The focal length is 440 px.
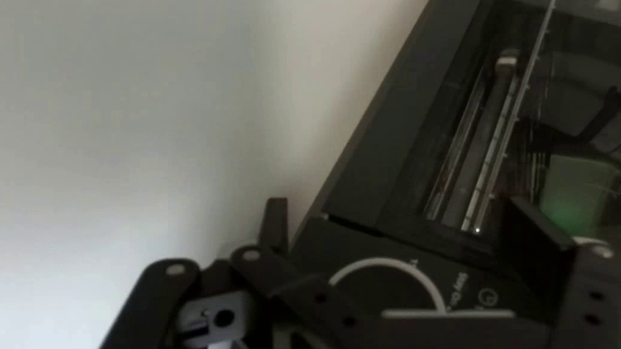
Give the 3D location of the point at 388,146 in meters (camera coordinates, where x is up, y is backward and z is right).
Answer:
(0.014, -0.215, 0.039)

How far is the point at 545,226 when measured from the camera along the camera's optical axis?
5.26 inches

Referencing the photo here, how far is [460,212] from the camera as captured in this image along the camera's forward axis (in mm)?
191

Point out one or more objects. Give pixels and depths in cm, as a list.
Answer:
- narrow control panel [341,246]: 18.4 cm

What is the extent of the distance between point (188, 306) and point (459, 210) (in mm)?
130

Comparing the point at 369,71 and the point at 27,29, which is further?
the point at 369,71

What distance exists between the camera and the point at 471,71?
238mm

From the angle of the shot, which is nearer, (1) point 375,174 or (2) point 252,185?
(2) point 252,185

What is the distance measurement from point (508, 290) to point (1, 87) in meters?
0.17

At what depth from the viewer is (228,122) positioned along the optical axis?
0.536 ft

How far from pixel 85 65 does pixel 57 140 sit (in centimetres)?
2.1

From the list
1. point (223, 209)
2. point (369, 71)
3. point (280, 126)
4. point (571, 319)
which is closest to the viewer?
point (571, 319)

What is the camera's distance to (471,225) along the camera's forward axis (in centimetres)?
18.6

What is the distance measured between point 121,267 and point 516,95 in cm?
20.1

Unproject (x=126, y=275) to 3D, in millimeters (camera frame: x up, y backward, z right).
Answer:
(-32, -138, -57)

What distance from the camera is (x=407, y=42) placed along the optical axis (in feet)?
0.95

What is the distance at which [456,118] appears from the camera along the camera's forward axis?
22.1cm

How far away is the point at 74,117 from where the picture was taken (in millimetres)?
115
